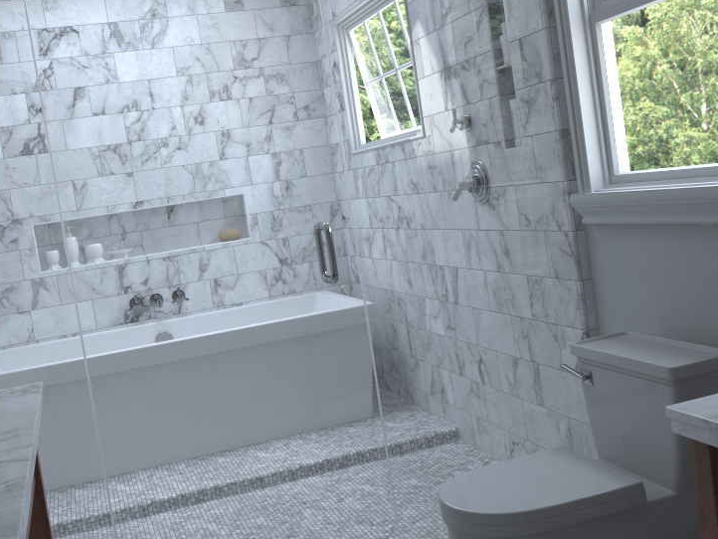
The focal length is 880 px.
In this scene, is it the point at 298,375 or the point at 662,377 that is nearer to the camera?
the point at 662,377

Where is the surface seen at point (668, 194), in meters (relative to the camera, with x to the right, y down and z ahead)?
(0.82, -0.20, 2.36)

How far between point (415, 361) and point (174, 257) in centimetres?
191

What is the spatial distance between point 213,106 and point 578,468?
17.2 ft

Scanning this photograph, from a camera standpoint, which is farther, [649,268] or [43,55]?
[43,55]

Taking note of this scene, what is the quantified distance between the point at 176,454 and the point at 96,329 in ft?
4.24

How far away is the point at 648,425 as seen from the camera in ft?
7.42

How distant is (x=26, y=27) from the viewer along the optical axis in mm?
6878

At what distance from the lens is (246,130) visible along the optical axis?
6927 mm

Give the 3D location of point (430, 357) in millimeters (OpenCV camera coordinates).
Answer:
(474, 589, 5956)

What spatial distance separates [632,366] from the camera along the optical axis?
226cm

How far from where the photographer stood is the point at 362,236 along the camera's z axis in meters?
6.67

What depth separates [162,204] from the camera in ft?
21.5

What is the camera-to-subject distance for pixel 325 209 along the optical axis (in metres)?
6.91

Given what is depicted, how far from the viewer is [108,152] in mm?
6613

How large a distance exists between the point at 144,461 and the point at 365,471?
135 centimetres

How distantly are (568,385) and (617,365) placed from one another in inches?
122

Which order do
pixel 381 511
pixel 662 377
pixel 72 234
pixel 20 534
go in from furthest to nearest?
pixel 72 234 → pixel 381 511 → pixel 662 377 → pixel 20 534

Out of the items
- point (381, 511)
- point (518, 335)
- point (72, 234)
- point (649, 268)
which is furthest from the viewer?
point (72, 234)

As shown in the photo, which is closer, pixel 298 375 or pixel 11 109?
pixel 298 375

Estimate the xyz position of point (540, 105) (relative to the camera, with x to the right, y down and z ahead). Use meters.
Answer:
(1.19, -1.08, 5.84)

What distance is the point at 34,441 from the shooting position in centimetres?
169

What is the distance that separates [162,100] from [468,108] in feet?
8.03
